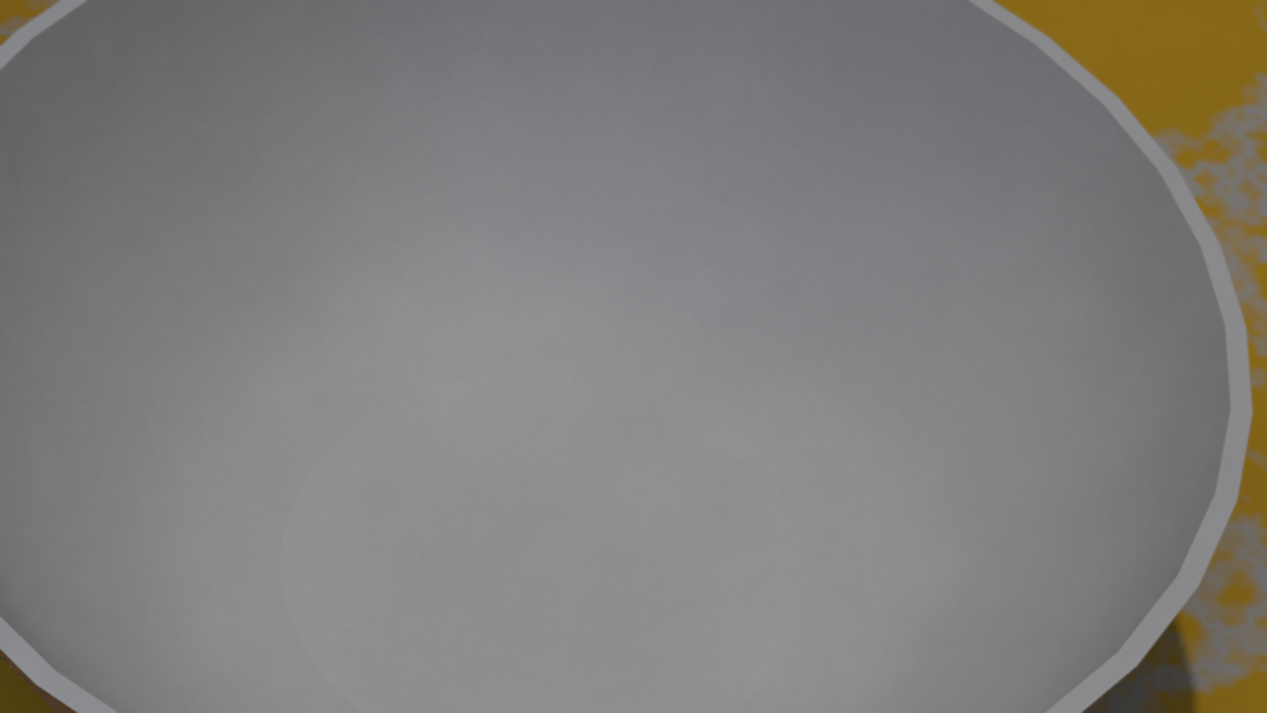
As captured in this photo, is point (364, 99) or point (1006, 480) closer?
point (1006, 480)

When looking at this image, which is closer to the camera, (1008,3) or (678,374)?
(678,374)

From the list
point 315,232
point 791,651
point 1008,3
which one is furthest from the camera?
point 1008,3

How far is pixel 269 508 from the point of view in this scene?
448 millimetres

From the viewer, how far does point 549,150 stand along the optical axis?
48.2 cm

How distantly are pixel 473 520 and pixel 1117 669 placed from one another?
12.3cm

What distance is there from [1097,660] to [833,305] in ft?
0.35

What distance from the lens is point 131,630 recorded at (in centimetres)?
41.4

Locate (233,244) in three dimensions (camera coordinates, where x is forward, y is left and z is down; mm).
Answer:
(463, 64, -18)

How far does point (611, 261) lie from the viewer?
48.1 cm

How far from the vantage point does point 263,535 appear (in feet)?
1.46

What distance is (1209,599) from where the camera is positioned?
0.46 m

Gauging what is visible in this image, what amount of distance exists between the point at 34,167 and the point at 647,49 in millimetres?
104

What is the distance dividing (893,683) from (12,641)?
13.5 centimetres

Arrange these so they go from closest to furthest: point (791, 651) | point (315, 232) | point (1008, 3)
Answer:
point (791, 651) < point (315, 232) < point (1008, 3)

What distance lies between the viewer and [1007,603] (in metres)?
0.42

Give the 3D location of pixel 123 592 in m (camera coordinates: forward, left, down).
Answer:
(0.420, 0.074, 0.034)

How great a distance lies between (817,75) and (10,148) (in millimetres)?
130

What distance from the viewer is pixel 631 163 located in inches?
18.96

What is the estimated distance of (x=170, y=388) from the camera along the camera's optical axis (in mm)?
450

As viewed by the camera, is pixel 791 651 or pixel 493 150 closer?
pixel 791 651

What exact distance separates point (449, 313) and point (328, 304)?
0.067ft

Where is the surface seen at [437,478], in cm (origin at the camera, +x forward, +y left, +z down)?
(45.6, 3.1, 1.9)
